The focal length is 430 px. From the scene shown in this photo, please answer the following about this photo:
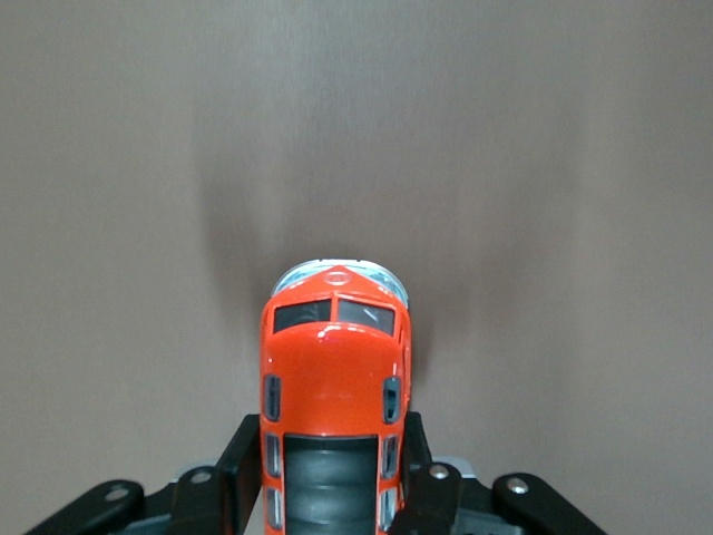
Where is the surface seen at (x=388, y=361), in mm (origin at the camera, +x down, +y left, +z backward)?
(26, -8, -126)

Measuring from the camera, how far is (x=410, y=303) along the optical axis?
16.4 centimetres

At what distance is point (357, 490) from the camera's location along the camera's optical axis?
12.5cm

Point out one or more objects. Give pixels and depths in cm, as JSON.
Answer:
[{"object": "bus", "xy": [334, 390], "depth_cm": 12.5}]

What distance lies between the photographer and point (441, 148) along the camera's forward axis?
0.505 ft

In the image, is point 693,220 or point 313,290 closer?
point 313,290

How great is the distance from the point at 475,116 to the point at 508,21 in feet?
0.107

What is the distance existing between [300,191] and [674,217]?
0.138m

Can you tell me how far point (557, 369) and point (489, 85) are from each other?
11.0cm

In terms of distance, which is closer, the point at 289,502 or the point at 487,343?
the point at 289,502

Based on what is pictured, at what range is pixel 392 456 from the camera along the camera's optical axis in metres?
0.130

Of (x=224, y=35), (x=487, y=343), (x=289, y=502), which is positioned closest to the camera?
(x=289, y=502)

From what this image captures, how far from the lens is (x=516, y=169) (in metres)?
0.155

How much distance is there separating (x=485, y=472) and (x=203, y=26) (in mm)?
200

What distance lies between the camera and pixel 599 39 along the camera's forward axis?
0.483ft

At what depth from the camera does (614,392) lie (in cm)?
17.1

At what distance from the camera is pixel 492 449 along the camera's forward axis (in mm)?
175

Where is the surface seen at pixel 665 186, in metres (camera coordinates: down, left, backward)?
(-0.031, -0.112, -0.156)
